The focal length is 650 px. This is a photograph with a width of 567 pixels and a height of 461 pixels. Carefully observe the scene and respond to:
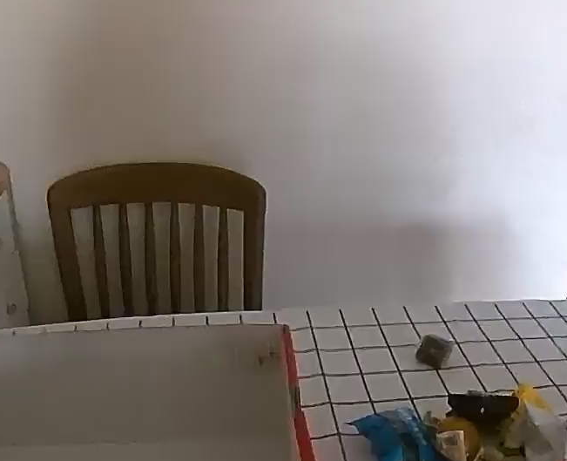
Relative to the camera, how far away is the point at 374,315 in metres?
0.706

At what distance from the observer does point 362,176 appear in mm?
1315

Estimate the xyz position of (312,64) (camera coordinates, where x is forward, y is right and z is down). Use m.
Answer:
(1.227, 0.049, -0.319)

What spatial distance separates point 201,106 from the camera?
48.38 inches

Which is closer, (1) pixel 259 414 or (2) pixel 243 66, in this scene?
(1) pixel 259 414

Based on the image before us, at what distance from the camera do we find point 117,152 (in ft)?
4.052

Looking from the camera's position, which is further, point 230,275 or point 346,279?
point 346,279

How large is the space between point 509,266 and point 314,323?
87.8 centimetres

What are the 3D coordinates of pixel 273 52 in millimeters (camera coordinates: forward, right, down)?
(1210, -25, -338)

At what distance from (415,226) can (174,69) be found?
1.934 ft

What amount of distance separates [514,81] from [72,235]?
3.080 ft

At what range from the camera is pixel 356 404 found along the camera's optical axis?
553 mm

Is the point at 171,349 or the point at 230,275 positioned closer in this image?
the point at 171,349

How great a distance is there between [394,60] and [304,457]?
1024 millimetres

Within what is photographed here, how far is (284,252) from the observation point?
1.349 metres

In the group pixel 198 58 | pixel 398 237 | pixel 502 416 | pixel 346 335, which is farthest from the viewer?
pixel 398 237

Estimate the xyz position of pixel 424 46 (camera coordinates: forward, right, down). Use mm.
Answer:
(1236, 267, -369)

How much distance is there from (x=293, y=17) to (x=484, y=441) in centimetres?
92.0

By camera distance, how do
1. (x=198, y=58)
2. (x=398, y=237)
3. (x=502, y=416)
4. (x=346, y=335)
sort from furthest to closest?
(x=398, y=237)
(x=198, y=58)
(x=346, y=335)
(x=502, y=416)

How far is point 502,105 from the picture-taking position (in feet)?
4.244

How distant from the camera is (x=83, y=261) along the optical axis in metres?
1.273

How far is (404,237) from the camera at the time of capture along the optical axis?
136.8 centimetres

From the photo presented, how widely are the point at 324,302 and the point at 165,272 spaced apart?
13.84 inches
